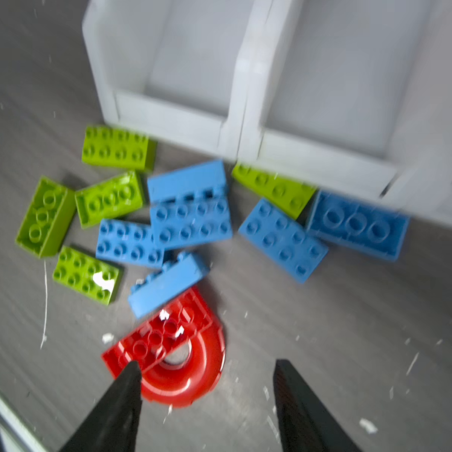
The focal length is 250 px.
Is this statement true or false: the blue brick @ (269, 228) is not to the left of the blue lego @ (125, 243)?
true
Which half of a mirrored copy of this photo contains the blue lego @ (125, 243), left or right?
right
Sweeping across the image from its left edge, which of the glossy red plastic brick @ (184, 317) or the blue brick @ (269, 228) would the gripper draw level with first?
the glossy red plastic brick
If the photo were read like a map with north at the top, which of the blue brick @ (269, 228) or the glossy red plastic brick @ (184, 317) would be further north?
the blue brick
